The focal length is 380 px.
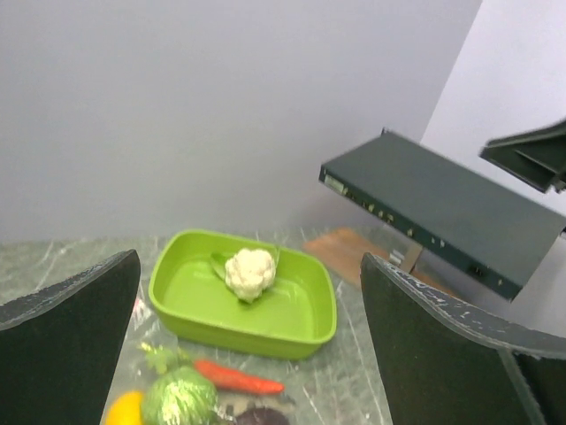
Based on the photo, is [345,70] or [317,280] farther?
[345,70]

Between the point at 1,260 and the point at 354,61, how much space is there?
90.3cm

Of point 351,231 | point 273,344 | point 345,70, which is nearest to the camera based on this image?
point 273,344

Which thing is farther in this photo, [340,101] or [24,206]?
[340,101]

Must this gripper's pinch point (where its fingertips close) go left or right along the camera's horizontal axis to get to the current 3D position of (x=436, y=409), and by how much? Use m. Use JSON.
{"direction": "right", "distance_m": 0.047}

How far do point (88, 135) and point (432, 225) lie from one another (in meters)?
0.703

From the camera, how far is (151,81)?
75.8 centimetres

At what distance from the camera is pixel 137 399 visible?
51.5cm

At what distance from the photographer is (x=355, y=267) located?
41.19 inches

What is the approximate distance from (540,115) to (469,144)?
0.183 m

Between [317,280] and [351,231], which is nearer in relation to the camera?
[317,280]

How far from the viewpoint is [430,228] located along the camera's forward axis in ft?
2.377

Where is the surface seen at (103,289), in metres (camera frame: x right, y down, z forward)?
(-0.055, 0.023, 0.113)

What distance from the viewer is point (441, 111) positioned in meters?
1.130

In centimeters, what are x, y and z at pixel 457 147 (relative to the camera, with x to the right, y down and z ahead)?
(48.8, -18.2, 109.0)

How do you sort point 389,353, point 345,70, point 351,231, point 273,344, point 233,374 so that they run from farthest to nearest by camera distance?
point 351,231 > point 345,70 > point 273,344 > point 233,374 > point 389,353

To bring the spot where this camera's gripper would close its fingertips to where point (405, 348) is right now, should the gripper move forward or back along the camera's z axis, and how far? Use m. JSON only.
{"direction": "back", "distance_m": 0.045}

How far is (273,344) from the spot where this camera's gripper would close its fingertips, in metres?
0.555

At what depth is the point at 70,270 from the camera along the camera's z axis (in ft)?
2.500

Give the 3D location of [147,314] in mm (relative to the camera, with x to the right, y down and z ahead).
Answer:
(-260, 195, 716)

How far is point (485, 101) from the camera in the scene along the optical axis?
101.7 cm

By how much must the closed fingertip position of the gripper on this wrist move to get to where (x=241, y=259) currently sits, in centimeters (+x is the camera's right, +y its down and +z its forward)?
(-7.6, 8.3, 67.2)

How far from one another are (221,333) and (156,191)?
15.72 inches

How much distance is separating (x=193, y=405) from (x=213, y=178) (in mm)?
569

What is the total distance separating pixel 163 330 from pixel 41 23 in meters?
0.578

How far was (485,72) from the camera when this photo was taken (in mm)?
1011

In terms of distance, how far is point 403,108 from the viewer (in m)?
1.103
